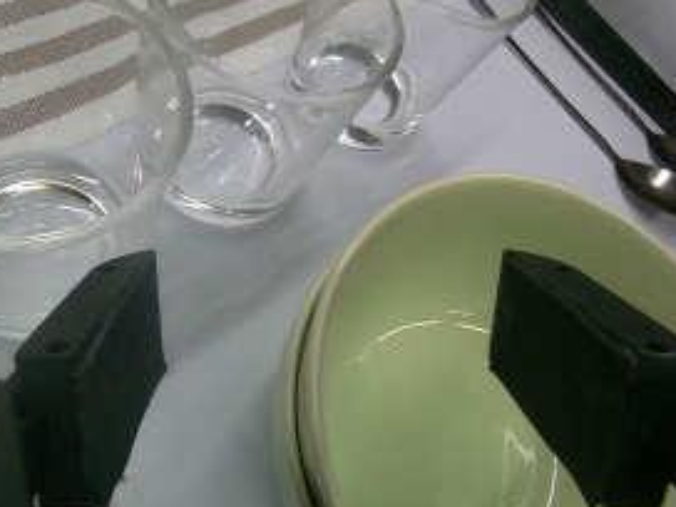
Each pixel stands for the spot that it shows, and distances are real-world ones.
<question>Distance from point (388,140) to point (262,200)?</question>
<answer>Approximately 84 mm.</answer>
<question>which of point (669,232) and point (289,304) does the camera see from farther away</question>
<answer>Probably point (669,232).</answer>
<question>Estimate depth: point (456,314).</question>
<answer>Close to 182 mm.</answer>
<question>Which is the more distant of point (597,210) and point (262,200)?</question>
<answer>point (262,200)</answer>
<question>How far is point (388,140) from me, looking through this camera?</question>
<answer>I'd estimate 255 mm.</answer>
